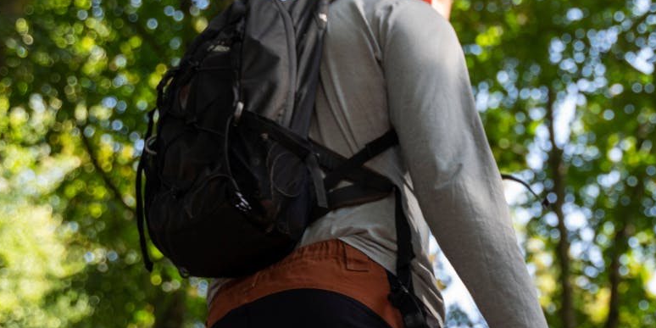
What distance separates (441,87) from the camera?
2.15 m

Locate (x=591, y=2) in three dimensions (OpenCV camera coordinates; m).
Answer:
(2.78, -1.72, 13.03)

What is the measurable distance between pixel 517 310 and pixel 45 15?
374 inches

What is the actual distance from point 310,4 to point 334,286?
0.60 m

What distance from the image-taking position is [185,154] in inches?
86.0

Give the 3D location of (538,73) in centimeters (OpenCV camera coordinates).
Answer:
(231, -100, 1359)

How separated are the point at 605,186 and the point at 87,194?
5915 millimetres

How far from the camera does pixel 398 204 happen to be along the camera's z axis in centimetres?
213

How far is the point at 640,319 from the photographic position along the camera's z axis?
14.4 meters

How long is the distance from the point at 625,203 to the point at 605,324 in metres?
1.40

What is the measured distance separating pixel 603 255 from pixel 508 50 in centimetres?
264

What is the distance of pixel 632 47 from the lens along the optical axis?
12912 mm

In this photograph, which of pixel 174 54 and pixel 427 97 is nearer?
pixel 427 97

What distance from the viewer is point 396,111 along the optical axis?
2151 millimetres

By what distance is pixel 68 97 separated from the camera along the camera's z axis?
1076 centimetres

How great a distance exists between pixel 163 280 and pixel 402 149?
10.5 metres

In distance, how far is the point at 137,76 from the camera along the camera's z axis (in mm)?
12892

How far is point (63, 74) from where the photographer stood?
1031cm

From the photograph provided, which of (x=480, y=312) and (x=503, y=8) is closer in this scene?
(x=480, y=312)

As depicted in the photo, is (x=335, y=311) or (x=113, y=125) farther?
(x=113, y=125)

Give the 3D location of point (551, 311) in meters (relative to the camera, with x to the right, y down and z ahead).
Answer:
(2.68, 1.77, 14.85)
